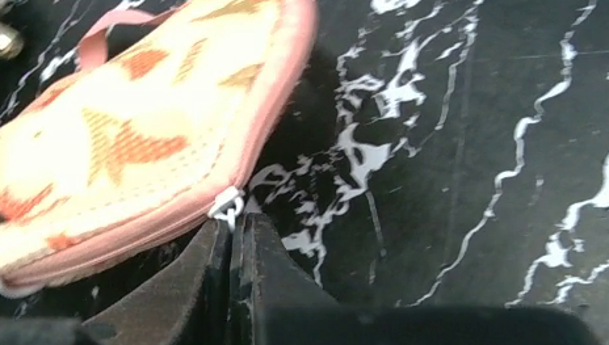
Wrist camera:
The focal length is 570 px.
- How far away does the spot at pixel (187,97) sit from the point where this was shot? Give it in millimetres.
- 162 mm
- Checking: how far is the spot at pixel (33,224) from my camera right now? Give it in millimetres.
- 147 mm
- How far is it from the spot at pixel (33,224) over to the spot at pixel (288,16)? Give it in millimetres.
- 93 mm
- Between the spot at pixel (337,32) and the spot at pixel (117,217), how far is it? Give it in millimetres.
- 189 mm
